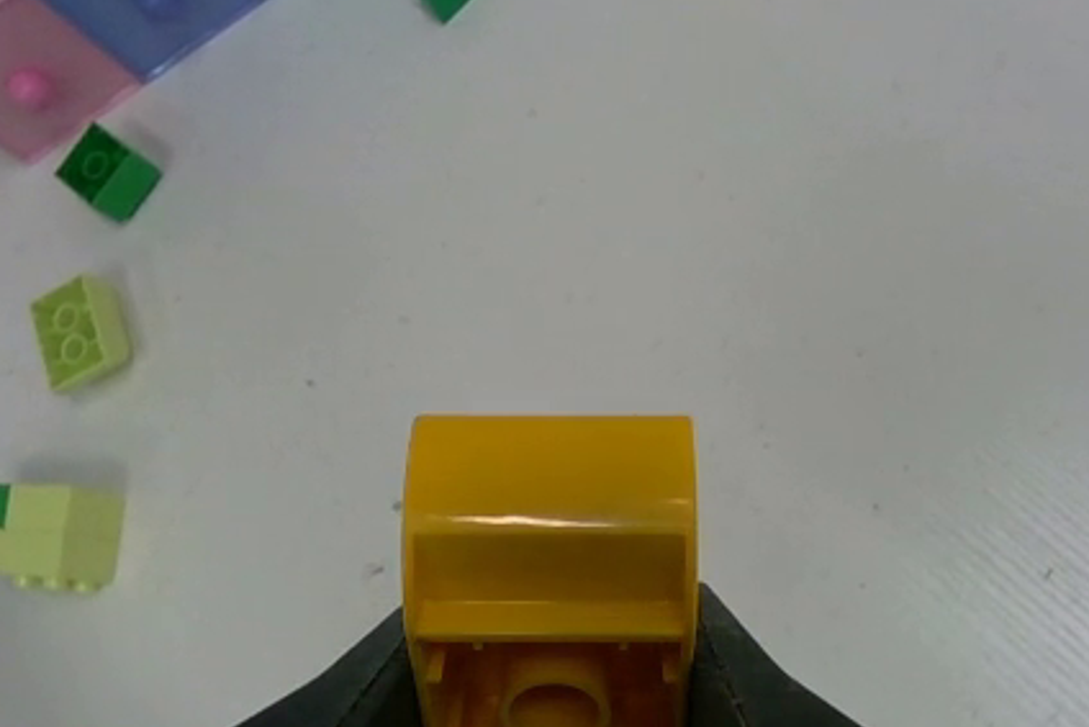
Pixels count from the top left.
Prompt: Determine whether the green lego at x=78, y=324 is wider than 51 millimeters.
Response: no

Prompt: depth of the green lego at x=78, y=324
No need to be exact. Use a full sentence.
Response: In this image, the depth of the green lego at x=78, y=324 is roughly 445 millimeters.

